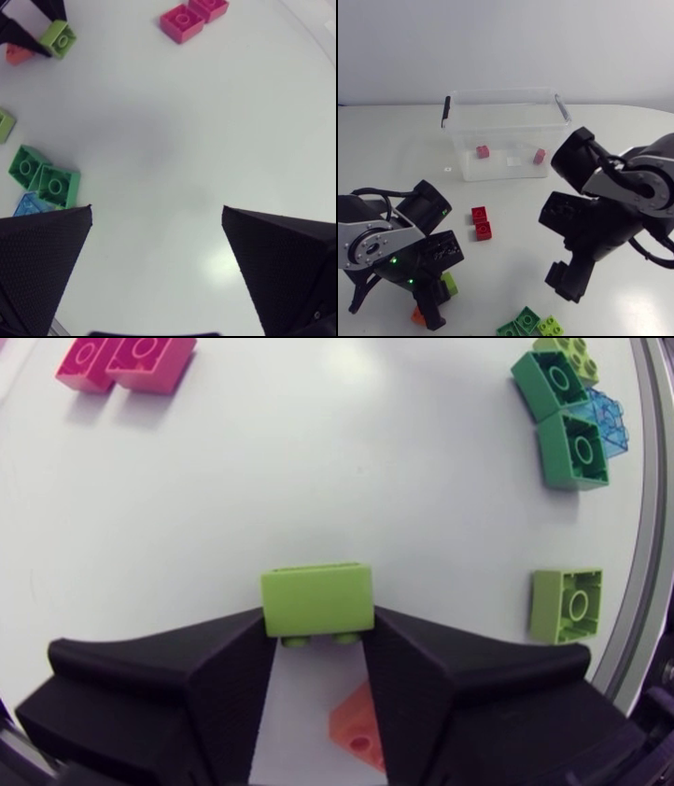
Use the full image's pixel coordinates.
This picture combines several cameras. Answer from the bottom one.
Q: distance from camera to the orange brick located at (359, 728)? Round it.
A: 9 centimetres.
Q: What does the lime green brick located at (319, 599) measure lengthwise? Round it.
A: 3 centimetres.
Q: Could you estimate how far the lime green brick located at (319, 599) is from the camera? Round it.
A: 8 centimetres.
